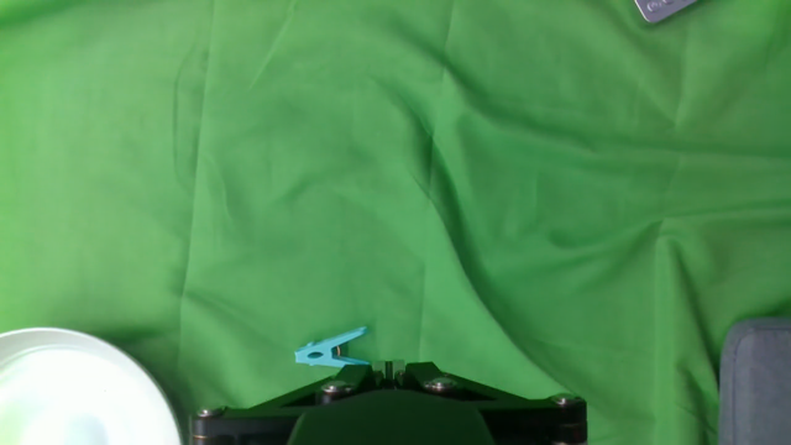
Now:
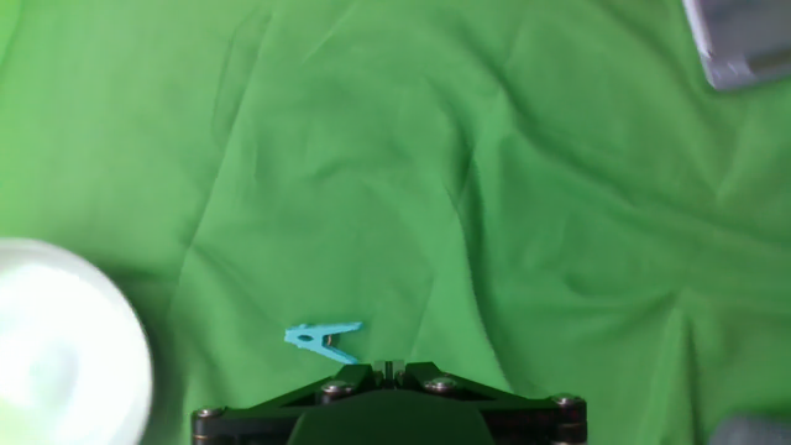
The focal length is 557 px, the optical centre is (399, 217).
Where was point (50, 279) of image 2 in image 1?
[56, 358]
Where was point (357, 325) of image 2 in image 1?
[362, 330]
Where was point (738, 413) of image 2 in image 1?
[743, 324]
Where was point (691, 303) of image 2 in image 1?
[674, 231]
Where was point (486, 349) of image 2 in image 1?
[490, 322]
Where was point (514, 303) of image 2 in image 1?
[506, 272]
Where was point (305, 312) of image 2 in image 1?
[309, 330]
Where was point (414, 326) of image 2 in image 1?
[417, 318]
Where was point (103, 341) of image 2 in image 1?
[122, 405]
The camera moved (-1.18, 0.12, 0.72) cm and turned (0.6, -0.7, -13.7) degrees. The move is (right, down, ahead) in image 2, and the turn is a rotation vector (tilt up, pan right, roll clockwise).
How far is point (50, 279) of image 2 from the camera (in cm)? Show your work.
Match in image 1: (56, 358)
Lens distortion: small
With the camera's turn undone = (56, 358) rotated by (-0.6, 0.7, 13.7) degrees = (41, 279)
Disparity in x = 41 - 50 = -9 px, too small to triangulate
Depth ≈ 40.6 cm
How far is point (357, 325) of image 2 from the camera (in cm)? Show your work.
Match in image 1: (362, 330)
Lens distortion: small
With the camera's turn undone = (362, 330) rotated by (-0.6, 0.7, 13.7) degrees = (342, 325)
Disparity in x = 342 - 357 = -15 px
Pixels from centre = 342 - 399 = -57 px
Depth = (focal length × move right - pixels from centre × move ahead) / disparity = (557 × (-1.18) - (-57) × 0.72) / (-15) = (-657.26 - (-41.04)) / (-15) = -616.22 / (-15) = 41.1 cm
